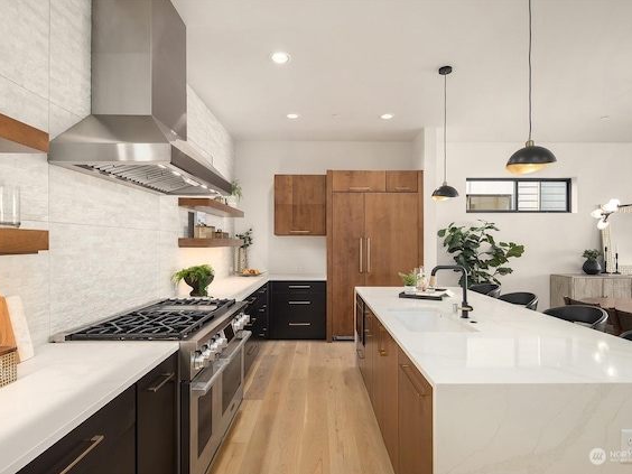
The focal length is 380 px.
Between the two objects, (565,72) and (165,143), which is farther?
(565,72)

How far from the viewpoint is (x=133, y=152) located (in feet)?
5.94

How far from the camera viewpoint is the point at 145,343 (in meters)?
1.81

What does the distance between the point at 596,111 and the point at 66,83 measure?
5.39 meters

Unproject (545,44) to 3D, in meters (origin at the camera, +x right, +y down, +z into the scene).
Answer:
(1.79, -1.51, 3.02)

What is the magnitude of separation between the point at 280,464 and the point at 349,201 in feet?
11.8

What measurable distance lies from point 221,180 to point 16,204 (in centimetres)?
143

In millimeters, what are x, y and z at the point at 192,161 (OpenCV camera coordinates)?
(-680, -413, 2109)

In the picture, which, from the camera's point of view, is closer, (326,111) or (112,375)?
(112,375)

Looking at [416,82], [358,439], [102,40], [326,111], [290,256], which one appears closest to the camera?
[102,40]

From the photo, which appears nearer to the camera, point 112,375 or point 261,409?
point 112,375

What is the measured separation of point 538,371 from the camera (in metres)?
1.42

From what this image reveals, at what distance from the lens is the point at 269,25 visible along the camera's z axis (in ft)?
8.98

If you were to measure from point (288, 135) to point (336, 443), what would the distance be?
4.26 meters

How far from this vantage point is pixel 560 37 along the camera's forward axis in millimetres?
2929

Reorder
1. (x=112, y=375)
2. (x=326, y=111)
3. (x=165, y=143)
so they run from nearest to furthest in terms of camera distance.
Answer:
(x=112, y=375) → (x=165, y=143) → (x=326, y=111)

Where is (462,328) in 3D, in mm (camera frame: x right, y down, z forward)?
(873, 549, 2302)

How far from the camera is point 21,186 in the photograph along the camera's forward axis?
1650 millimetres

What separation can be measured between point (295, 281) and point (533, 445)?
418 cm

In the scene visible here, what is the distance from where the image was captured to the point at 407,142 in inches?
238

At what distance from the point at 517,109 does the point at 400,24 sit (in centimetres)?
251

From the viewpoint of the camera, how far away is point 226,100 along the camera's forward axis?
4.22 m

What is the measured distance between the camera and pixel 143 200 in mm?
2842
